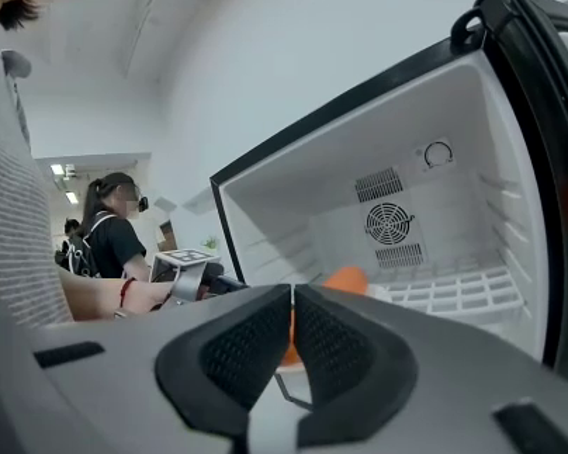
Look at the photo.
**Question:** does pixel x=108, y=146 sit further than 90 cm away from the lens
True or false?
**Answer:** true

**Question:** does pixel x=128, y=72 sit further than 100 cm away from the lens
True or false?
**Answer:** true

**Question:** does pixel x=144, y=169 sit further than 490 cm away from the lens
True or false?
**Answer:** false

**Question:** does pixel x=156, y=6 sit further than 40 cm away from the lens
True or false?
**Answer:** true

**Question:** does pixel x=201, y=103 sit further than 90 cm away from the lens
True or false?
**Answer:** true

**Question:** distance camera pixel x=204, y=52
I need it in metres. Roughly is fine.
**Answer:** 1.32 m from the camera.

